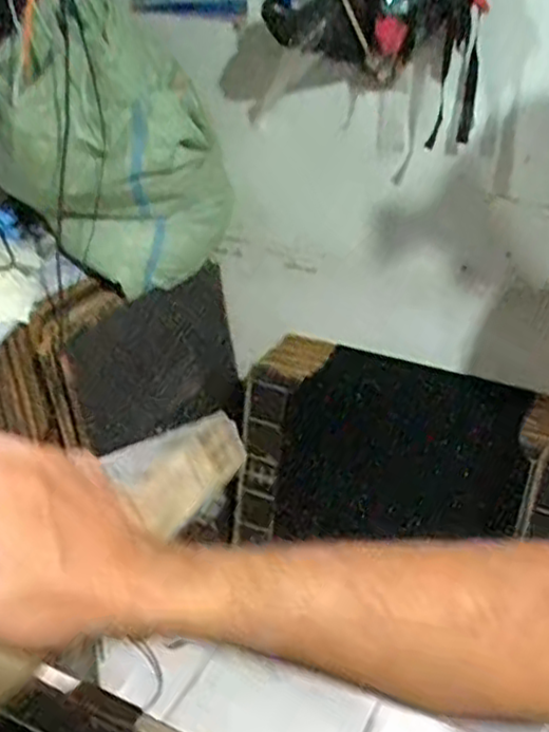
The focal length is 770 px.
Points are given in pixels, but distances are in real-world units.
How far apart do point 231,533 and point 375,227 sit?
33.50 inches

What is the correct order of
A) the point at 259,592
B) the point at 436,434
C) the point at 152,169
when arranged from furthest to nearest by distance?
the point at 436,434 > the point at 152,169 > the point at 259,592

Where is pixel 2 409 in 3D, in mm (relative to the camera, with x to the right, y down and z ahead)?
(-567, 92, 1625)

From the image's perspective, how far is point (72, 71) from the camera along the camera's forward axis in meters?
1.385

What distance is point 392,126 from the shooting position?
1619 mm

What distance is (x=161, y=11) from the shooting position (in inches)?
68.08

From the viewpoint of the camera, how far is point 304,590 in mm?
345

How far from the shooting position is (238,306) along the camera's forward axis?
222.2cm

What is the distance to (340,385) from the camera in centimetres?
177.8

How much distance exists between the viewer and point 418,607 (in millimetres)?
338

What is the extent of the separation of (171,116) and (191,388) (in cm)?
63.4

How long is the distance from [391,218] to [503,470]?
0.648 m

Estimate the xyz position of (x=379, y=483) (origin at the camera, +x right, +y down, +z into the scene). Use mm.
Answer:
(250, 279, 1802)

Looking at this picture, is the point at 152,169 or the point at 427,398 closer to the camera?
the point at 152,169

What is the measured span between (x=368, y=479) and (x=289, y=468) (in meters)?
0.197

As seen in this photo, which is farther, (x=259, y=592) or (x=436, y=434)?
(x=436, y=434)

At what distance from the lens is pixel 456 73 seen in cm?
147.6

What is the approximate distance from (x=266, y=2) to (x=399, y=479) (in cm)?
105.0

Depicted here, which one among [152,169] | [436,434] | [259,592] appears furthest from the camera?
[436,434]

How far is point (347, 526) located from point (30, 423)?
0.781m

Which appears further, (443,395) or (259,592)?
(443,395)

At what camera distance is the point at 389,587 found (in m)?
0.344

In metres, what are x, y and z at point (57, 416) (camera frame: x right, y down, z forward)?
(-0.450, 0.106, 1.610)
